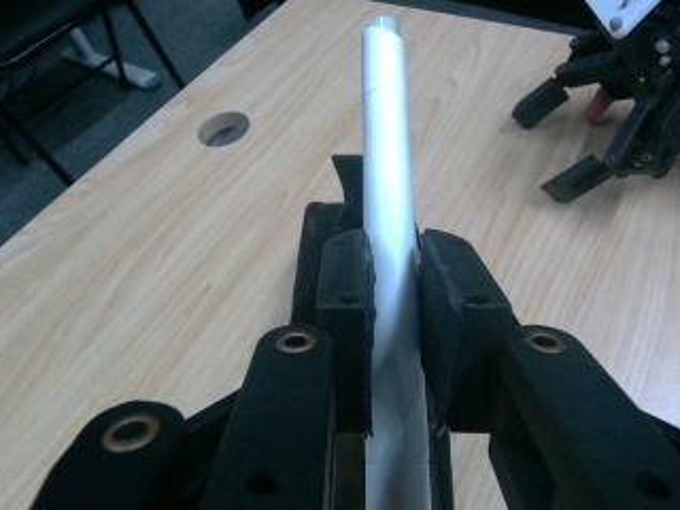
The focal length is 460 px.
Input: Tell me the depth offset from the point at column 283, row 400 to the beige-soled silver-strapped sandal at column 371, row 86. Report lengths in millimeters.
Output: not in the image
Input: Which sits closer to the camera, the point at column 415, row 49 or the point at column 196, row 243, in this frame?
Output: the point at column 196, row 243
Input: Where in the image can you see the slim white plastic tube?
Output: column 387, row 160
